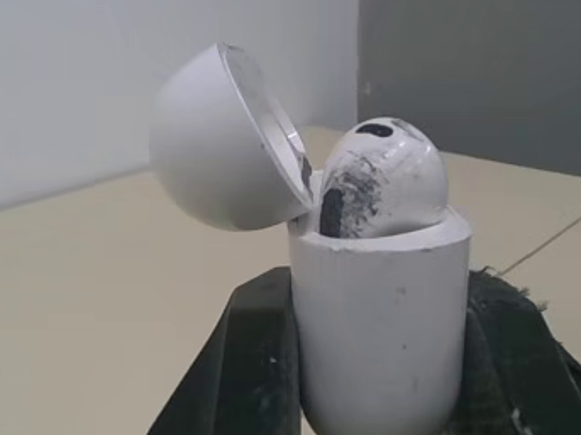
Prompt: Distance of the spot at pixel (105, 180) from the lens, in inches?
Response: 25.5

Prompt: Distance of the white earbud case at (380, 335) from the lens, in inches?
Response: 2.7

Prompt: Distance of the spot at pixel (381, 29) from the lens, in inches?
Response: 33.6

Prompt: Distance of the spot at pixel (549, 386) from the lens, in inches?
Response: 2.5

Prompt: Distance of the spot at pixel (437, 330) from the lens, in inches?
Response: 2.8

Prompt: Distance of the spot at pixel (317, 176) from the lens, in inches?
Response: 3.0

